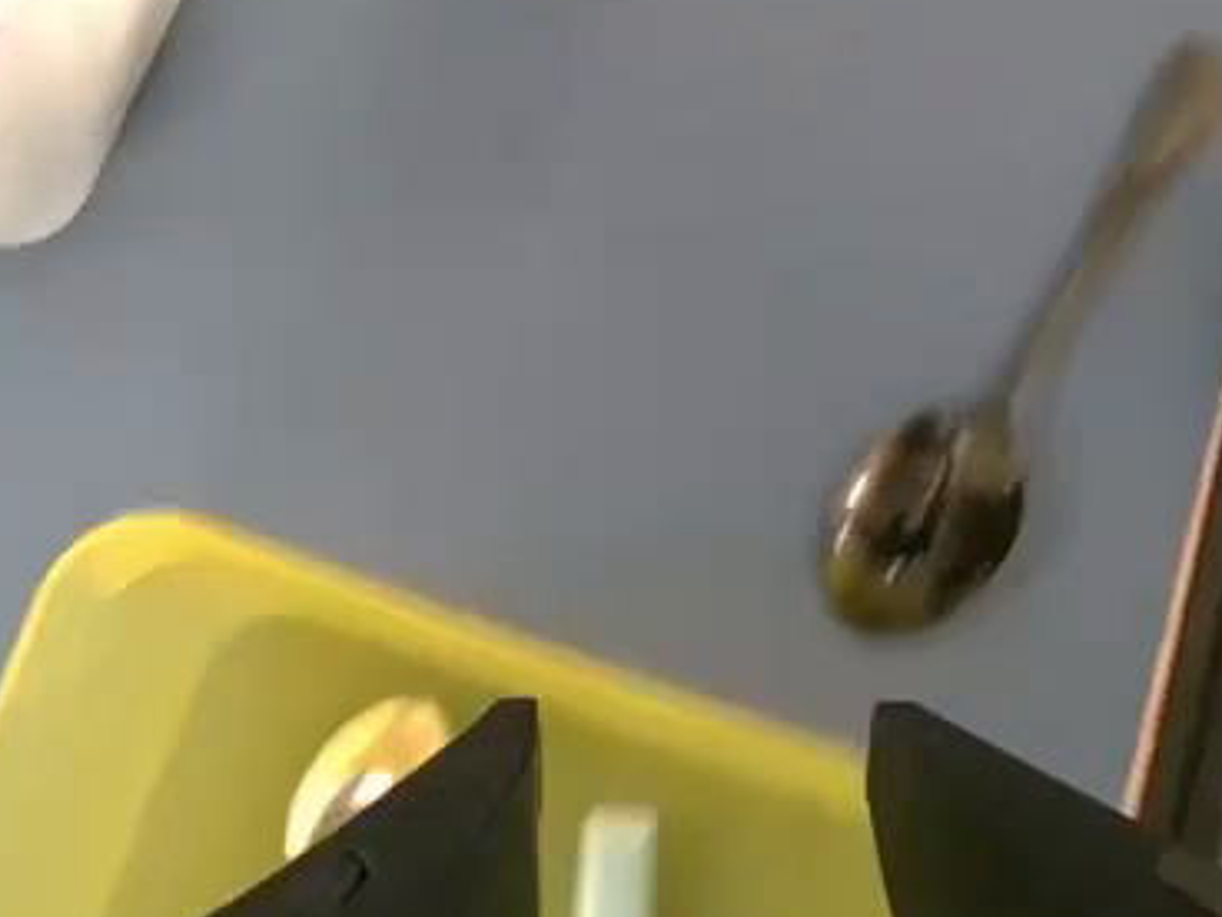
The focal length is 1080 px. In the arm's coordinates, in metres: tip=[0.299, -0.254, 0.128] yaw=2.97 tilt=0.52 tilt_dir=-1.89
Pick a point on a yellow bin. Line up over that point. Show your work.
Yellow bin: pixel (111, 715)
Where the gripper would land: (614, 741)
Error right in the picture ≈ -0.099 m
Error up in the picture ≈ 0.005 m
Picture right, in the arm's axes = (cos(yaw), sin(yaw)) = (cos(2.97), sin(2.97)) = (-0.985, 0.171)
Picture up, in the arm's axes = (-sin(yaw), cos(yaw)) = (-0.171, -0.985)
Move = error right × picture right + error up × picture up = -0.099 × (-0.985, 0.171) + 0.005 × (-0.171, -0.985) = (0.097, -0.022) m
New position = tip + move = (0.299, -0.254) + (0.097, -0.022) = (0.396, -0.276) m
Distance to move = √(0.097² + (-0.022)²) = 0.099 m
Lined up already (within 0.02 m)? 0.099 ≥ 0.02, so no
